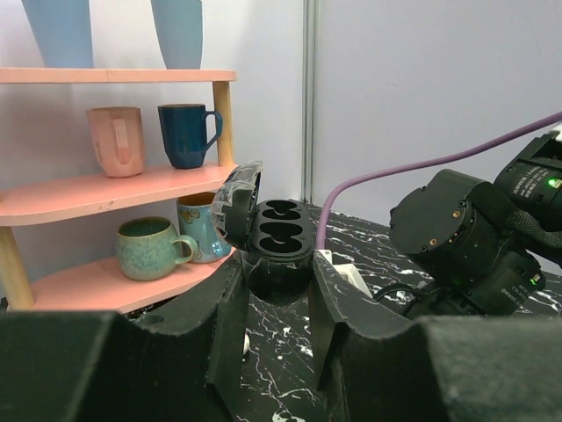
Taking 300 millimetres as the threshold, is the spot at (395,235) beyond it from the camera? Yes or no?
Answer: No
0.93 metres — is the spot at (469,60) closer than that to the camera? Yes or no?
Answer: Yes
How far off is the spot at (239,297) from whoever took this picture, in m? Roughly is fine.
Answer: About 0.10 metres
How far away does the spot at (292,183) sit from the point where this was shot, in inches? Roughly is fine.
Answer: About 43 inches
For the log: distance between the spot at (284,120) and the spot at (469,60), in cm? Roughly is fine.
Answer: About 47 centimetres
